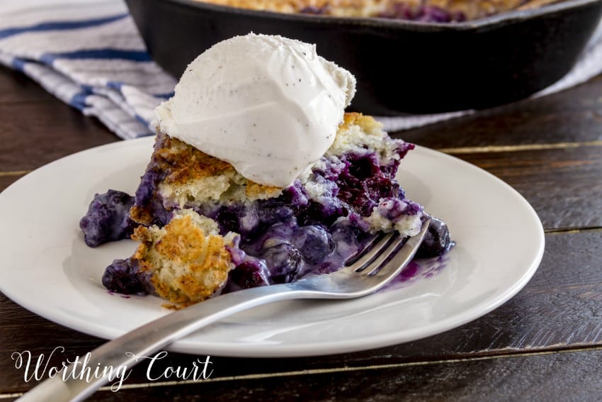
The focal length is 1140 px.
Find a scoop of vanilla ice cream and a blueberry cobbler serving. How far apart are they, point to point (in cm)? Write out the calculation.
Scoop of vanilla ice cream: pixel (260, 105), depth: about 38.8 cm
Blueberry cobbler serving: pixel (256, 179), depth: about 39.8 cm
Offset across the image: about 2.5 cm
Depth offset = 39.8 - 38.8 = 1.0 cm
Total distance = sqrt(offset across the image^2 + depth offset^2) = sqrt(2.5^2 + 1.0^2) = 2.7 cm
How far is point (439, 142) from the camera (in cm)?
57.4
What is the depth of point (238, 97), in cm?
39.0
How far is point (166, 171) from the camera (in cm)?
40.3
